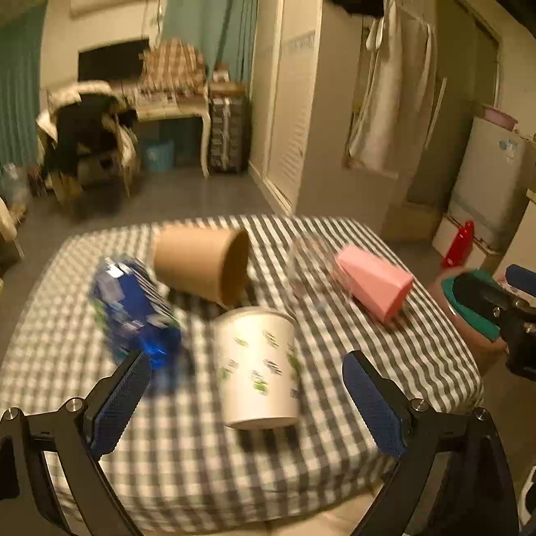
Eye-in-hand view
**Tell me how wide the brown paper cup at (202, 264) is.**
7.3 centimeters

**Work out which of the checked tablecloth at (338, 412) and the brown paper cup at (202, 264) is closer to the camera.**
The checked tablecloth

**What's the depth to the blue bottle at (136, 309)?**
18.8 centimeters

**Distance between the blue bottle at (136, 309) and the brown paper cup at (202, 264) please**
7.6 centimeters

